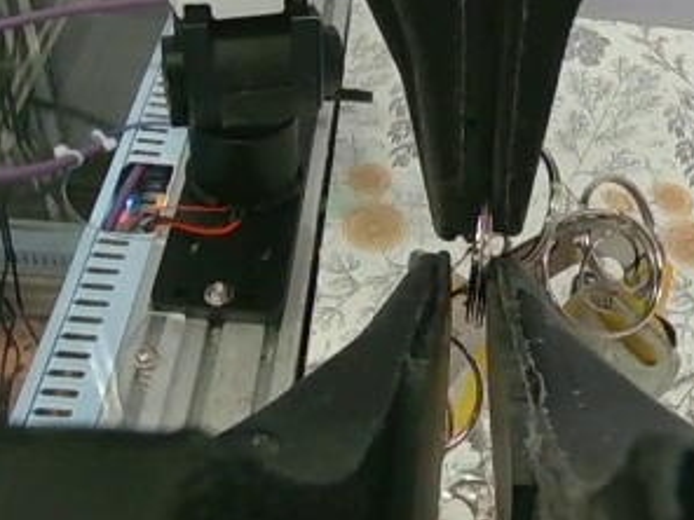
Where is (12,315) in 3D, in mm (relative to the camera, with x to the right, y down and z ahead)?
(-172, 27, 511)

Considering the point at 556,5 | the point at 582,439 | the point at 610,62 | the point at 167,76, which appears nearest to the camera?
the point at 582,439

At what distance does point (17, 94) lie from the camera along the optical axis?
628 mm

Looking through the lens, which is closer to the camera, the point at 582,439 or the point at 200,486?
the point at 200,486

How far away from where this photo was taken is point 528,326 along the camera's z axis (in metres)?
0.108

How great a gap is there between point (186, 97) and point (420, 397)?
393mm

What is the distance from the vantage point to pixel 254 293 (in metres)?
0.514

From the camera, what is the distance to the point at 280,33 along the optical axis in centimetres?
45.0

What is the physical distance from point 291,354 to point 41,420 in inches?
4.83

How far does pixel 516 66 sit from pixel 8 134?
536mm

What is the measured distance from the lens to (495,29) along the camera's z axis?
119 mm

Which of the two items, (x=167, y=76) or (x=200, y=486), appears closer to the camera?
(x=200, y=486)

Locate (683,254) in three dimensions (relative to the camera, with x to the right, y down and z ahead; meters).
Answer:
(0.210, -0.003, 0.555)

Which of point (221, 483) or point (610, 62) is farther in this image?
point (610, 62)

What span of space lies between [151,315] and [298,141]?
0.411 ft

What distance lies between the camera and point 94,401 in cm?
47.7

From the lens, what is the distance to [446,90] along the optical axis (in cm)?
12.5

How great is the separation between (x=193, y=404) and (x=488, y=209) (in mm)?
358

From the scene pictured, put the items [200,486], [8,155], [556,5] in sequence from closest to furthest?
[200,486], [556,5], [8,155]

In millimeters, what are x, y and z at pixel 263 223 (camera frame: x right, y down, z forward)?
(-47, -22, 545)

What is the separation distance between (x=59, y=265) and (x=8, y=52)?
0.673ft

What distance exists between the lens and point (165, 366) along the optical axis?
49.2 centimetres

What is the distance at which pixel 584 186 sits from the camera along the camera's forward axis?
58.8cm
